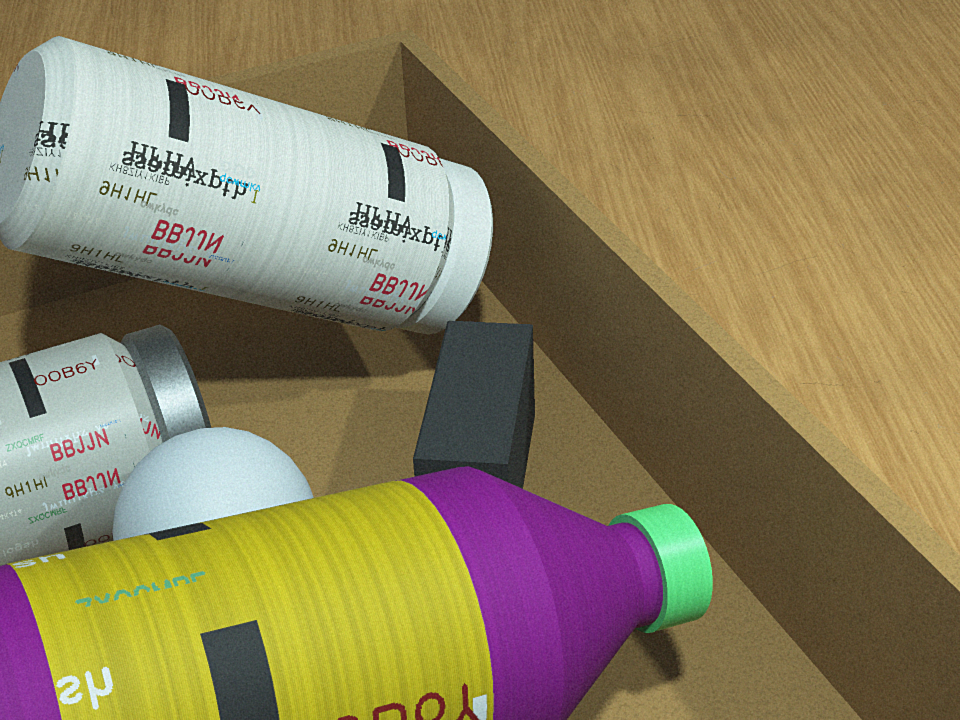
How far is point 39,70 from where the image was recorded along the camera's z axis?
450mm

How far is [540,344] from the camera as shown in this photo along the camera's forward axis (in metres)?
0.572

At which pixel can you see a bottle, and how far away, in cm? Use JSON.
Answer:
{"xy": [348, 609], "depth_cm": 33.0}

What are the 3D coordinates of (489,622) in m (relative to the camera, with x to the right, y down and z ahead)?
(0.002, 0.056, 0.340)

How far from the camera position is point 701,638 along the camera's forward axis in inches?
18.07

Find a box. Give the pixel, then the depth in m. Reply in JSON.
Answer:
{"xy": [480, 402], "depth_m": 0.487}

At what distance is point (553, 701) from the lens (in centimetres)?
35.0

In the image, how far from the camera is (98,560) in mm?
329

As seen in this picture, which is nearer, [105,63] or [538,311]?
[105,63]

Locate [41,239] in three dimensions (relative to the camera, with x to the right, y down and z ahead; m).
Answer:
(-0.124, -0.034, 0.451)

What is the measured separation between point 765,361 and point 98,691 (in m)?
0.320

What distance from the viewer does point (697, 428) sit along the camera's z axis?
0.474 m

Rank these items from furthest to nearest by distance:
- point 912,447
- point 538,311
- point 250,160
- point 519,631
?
1. point 538,311
2. point 912,447
3. point 250,160
4. point 519,631

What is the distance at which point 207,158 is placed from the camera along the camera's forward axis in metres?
0.458

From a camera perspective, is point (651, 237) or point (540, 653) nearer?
point (540, 653)

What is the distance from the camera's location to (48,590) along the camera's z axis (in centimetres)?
31.8

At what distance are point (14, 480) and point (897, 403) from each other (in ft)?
0.955

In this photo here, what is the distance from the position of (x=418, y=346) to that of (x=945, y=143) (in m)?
0.262

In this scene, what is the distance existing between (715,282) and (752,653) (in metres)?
0.191
